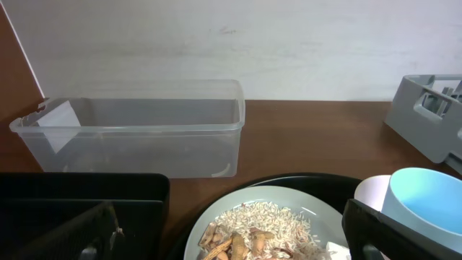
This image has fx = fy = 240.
If the gripper were to line up with the plate at [218, 208], would it shift left or right?
Answer: For the plate at [218, 208], it's left.
How far does the hand have to reach forward to get level with the plate at [218, 208]?
Answer: Around 5.8in forward.
